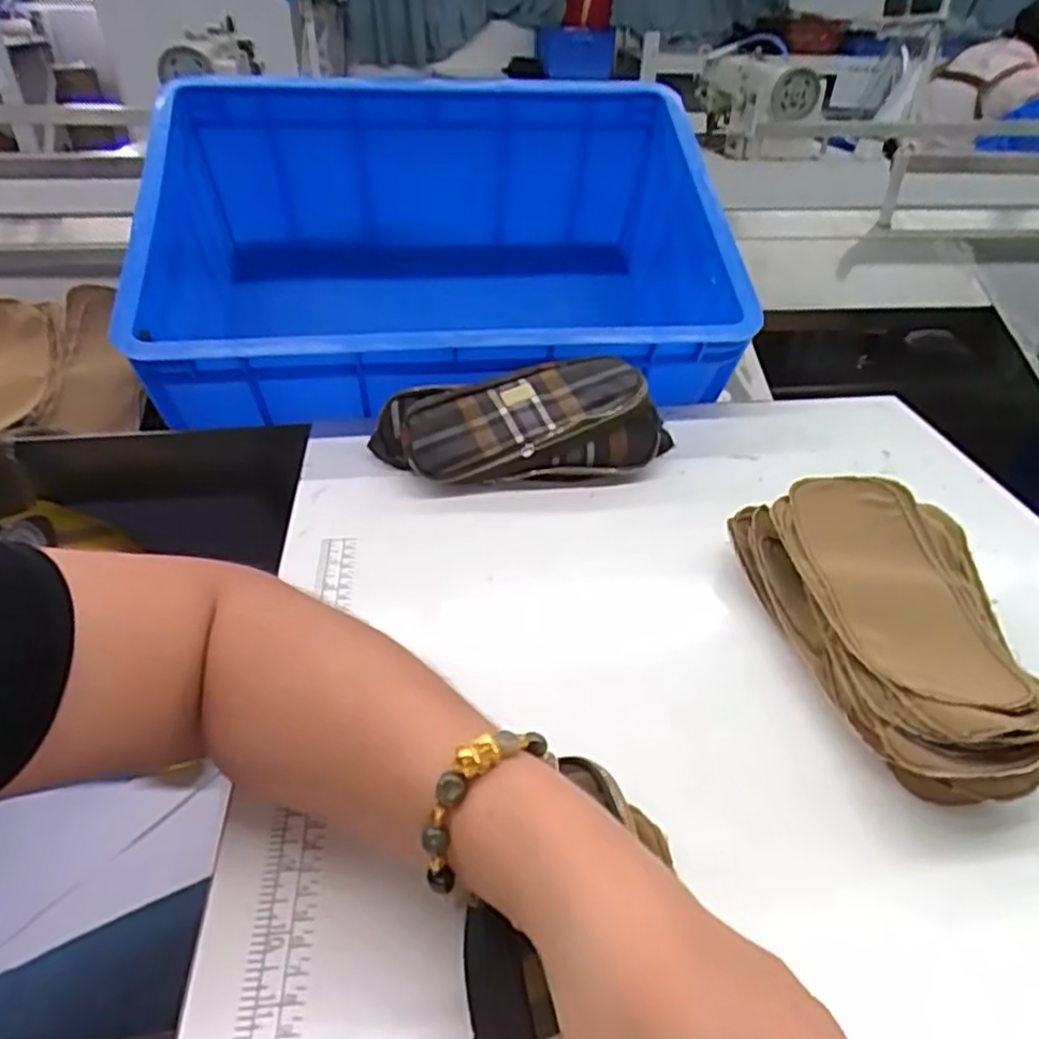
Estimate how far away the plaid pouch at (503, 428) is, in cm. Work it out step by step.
Opposite edges: (368, 446), (658, 411)
Actual span ≈ 22.7 cm
Span in pixels = √((658 − 368)² + (446 − 411)²) = 292 px
Focal length ≈ 720 px
Depth = focal length × actual span ÷ span in pixels = 720 × 22.7 ÷ 292 = 56.0 cm
